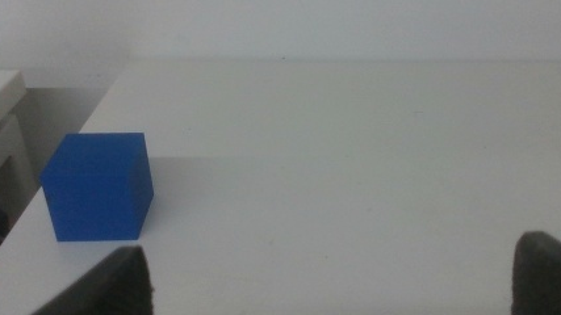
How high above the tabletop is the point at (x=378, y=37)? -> about 29 mm
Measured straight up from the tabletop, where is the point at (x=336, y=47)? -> about 18 mm
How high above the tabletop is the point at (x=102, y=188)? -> about 43 mm
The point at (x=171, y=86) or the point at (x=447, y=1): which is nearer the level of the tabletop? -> the point at (x=171, y=86)
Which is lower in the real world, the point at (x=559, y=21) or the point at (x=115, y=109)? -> the point at (x=115, y=109)
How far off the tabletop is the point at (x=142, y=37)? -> about 29 mm
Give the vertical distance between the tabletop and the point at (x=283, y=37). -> about 29 mm
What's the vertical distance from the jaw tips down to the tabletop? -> about 167 mm
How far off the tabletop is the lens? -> about 250 mm
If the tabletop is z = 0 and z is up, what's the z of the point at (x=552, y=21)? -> about 46 mm
